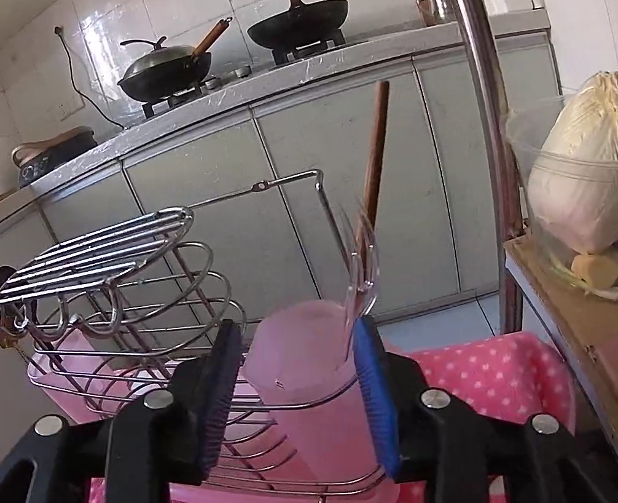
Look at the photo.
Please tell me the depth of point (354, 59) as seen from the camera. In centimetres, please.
75.9 cm

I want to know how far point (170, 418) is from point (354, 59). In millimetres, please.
834 mm

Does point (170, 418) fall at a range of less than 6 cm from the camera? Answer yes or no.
No

